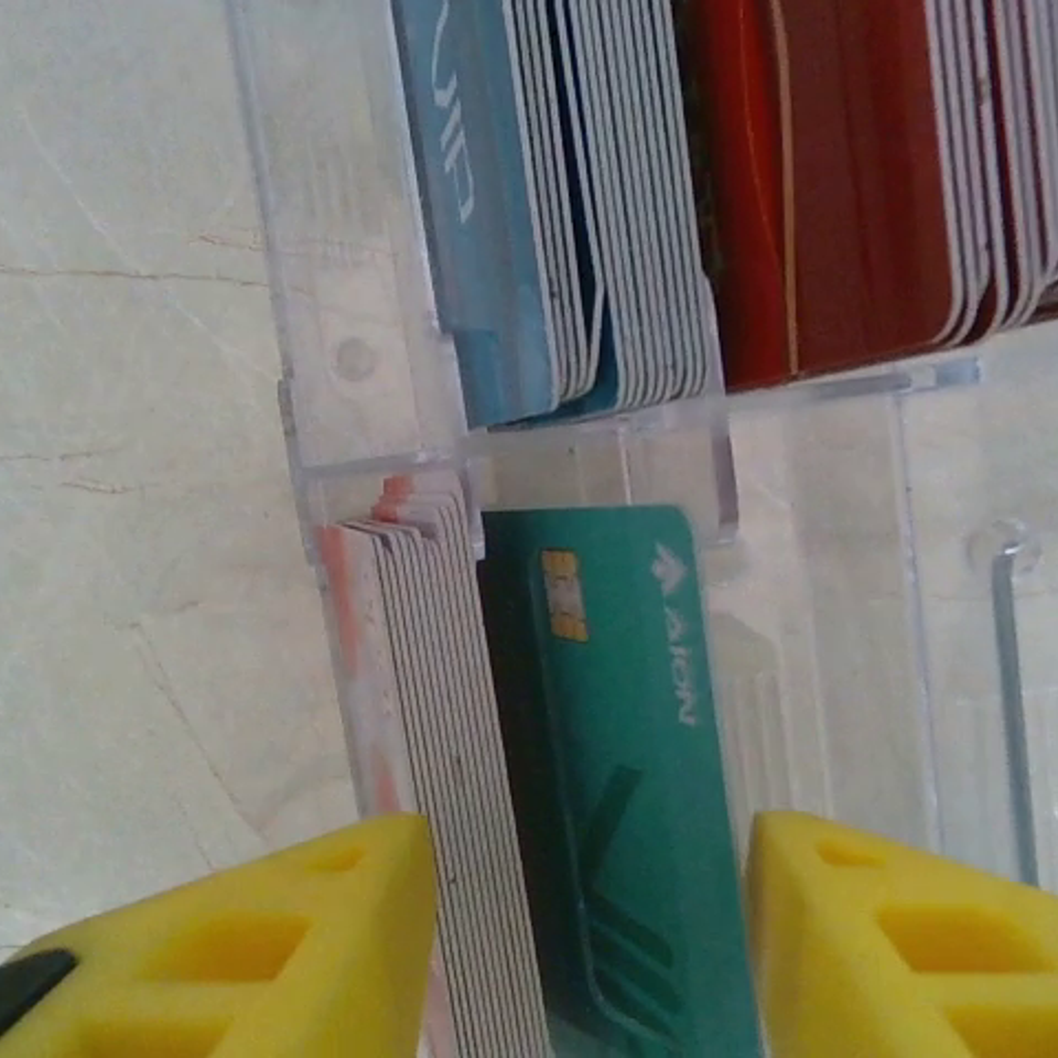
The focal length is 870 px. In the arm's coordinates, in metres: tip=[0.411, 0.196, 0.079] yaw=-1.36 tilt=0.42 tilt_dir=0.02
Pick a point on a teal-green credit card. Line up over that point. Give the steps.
Teal-green credit card: at (594, 605)
Where the gripper would land: (579, 813)
Offset right in the picture ~ 0.002 m
Offset up in the picture ~ 0.026 m
Picture right, in the arm's axes = (cos(yaw), sin(yaw)) = (cos(-1.36), sin(-1.36)) = (0.209, -0.978)
Picture up, in the arm's axes = (-sin(yaw), cos(yaw)) = (0.978, 0.209)
Move = offset right * picture right + offset up * picture up = 0.002 * (0.209, -0.978) + 0.026 * (0.978, 0.209) = (0.026, 0.003) m
New position = tip + move = (0.411, 0.196) + (0.026, 0.003) = (0.437, 0.199) m
Distance to move = sqrt(0.026**2 + 0.003**2) = 0.026 m
Lined up before moving (within 0.02 m)? 0.026 >= 0.02, so no
